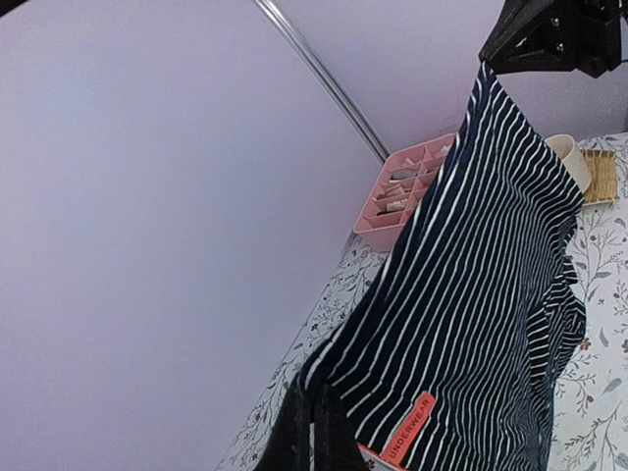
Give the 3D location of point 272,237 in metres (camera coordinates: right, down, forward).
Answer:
(-0.085, 0.016, 0.729)

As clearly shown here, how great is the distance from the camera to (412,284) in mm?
116

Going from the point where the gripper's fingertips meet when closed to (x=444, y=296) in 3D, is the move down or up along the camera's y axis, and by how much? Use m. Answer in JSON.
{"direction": "up", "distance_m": 0.025}

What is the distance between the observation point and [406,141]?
0.919 metres

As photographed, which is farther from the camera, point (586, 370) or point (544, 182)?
point (586, 370)

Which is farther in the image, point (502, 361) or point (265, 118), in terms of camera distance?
point (265, 118)

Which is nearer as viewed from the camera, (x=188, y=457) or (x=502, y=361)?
(x=502, y=361)

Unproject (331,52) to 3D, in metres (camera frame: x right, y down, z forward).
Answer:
(0.053, -0.478, 0.811)

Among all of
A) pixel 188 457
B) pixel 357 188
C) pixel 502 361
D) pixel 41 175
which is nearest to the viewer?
pixel 502 361

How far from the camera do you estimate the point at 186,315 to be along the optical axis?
0.590m

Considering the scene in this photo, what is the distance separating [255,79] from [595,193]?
0.751 m

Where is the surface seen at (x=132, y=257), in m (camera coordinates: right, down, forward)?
(-0.317, 0.047, 0.537)

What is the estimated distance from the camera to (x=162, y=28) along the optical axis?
0.590 metres

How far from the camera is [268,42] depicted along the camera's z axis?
2.528ft

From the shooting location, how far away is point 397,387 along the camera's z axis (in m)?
0.106

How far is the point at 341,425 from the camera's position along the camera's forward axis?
0.070m

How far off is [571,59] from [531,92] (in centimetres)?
56.8

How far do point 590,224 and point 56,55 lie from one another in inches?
39.60

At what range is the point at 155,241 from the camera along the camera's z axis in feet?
1.860

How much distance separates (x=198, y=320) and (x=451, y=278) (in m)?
0.568

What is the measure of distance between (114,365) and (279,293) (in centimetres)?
37.8

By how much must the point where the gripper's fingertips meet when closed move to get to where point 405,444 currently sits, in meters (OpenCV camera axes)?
(0.035, 0.027, 0.009)

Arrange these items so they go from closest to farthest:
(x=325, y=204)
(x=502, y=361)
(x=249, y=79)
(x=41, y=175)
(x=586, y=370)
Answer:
(x=502, y=361) < (x=586, y=370) < (x=41, y=175) < (x=249, y=79) < (x=325, y=204)

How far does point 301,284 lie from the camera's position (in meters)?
0.768

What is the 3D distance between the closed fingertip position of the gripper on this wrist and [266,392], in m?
0.651

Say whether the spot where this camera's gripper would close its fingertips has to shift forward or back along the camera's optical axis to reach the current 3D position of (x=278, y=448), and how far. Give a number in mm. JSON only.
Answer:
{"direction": "back", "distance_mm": 33}

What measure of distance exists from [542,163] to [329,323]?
0.593 meters
